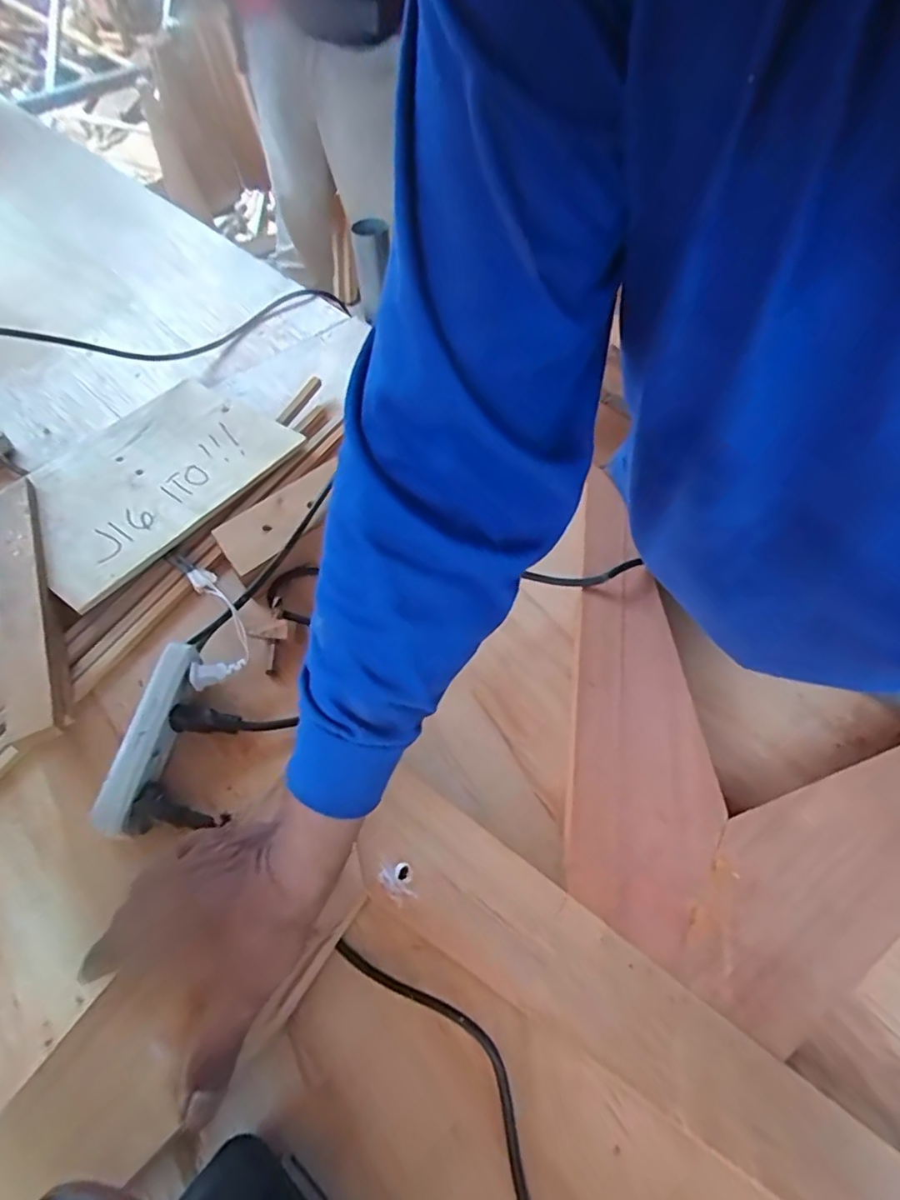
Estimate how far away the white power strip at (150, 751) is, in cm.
44.1
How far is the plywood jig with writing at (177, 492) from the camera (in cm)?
60.4
